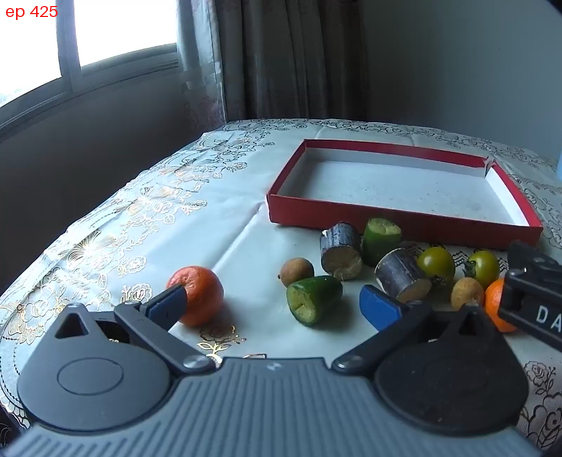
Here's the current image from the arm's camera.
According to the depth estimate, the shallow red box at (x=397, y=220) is 22 cm from the camera.
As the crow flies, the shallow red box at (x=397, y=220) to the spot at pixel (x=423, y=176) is 17 cm.
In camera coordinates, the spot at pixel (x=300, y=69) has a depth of 83 cm.
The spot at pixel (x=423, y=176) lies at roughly 33 cm from the camera.
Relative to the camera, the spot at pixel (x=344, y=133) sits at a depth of 52 cm.
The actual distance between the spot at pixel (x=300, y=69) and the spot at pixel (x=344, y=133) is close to 49 cm.
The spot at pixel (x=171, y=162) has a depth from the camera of 48 cm.
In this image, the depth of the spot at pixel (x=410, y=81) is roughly 99 cm.
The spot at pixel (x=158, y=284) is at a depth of 22 cm.
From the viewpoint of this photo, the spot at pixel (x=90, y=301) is 20 cm away.
